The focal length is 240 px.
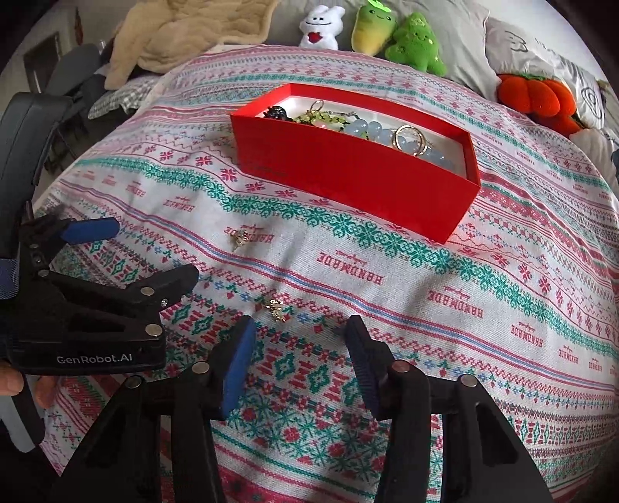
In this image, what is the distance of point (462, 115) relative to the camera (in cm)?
26.8

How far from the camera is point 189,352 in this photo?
112 millimetres

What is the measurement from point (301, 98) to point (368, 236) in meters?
0.163

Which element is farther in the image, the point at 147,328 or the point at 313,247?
the point at 313,247

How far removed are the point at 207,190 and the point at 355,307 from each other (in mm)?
141

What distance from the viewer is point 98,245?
0.160 meters

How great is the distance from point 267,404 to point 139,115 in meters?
0.485

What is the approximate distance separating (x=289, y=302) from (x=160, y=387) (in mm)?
84

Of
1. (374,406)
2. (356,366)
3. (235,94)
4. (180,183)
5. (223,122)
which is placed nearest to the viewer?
(374,406)

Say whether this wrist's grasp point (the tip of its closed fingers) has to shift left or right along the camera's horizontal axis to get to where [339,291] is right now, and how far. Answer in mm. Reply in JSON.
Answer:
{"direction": "right", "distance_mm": 20}

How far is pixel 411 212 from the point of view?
15.1 cm

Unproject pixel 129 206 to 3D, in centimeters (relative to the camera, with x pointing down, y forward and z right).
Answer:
(-5.2, 17.9, -16.6)

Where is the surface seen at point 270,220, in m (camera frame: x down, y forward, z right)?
(-0.028, 0.162, -0.023)

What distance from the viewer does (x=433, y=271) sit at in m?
0.137

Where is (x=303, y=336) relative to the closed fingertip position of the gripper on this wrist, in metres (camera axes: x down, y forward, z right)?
(0.003, -0.007, -0.001)

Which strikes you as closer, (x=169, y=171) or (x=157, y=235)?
(x=157, y=235)

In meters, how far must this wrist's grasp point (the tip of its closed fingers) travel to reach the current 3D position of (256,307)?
0.030

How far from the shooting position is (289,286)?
139 mm

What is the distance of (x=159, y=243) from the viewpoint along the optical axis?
0.506 ft

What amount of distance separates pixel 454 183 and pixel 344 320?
10.4 centimetres

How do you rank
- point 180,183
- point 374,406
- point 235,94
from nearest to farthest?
point 374,406 < point 180,183 < point 235,94

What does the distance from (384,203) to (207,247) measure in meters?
0.127

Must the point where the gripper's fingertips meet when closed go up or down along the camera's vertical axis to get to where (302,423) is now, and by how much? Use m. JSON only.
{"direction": "down", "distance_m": 0.039}

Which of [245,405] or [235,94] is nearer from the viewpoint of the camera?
[245,405]

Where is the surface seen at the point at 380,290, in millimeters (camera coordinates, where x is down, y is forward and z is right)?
(17, 137, 46)

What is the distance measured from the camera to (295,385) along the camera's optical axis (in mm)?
106

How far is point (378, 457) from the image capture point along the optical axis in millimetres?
75
